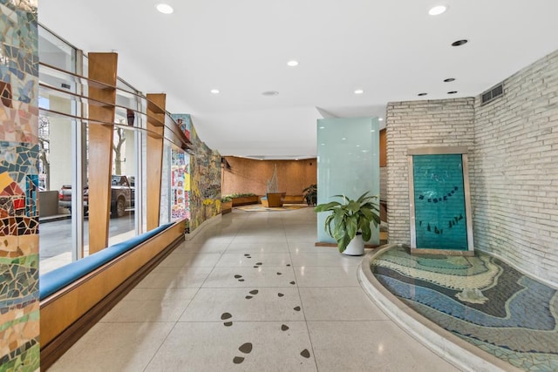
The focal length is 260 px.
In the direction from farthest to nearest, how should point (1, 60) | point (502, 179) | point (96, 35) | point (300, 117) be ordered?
point (300, 117) → point (502, 179) → point (96, 35) → point (1, 60)

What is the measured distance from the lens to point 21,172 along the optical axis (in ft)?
5.07

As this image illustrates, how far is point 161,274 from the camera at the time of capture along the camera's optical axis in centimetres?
401

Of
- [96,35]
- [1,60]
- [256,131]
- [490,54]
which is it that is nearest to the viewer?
[1,60]

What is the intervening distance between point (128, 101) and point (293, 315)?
481 centimetres

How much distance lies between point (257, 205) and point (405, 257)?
12.2m

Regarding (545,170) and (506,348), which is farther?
(545,170)

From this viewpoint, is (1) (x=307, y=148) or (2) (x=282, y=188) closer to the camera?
(1) (x=307, y=148)

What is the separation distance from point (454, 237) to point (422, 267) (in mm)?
1378

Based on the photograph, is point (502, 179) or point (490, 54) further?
point (502, 179)

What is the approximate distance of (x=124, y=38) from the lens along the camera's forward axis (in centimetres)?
301

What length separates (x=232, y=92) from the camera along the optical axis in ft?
15.9

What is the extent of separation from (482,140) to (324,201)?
3273 millimetres

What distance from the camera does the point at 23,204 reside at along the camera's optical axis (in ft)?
5.11

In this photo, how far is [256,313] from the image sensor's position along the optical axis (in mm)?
2830

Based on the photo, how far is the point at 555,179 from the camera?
347cm

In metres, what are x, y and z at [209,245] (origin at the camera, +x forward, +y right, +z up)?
(5.85, -1.56, -1.34)

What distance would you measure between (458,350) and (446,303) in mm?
968

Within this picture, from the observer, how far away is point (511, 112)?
4.23m

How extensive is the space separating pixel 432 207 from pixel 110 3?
5760mm

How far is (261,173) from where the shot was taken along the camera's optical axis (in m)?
17.8

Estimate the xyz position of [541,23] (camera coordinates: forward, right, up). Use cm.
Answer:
(281, 284, 176)

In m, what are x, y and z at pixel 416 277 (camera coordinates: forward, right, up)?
(3.73, 1.97, -1.31)
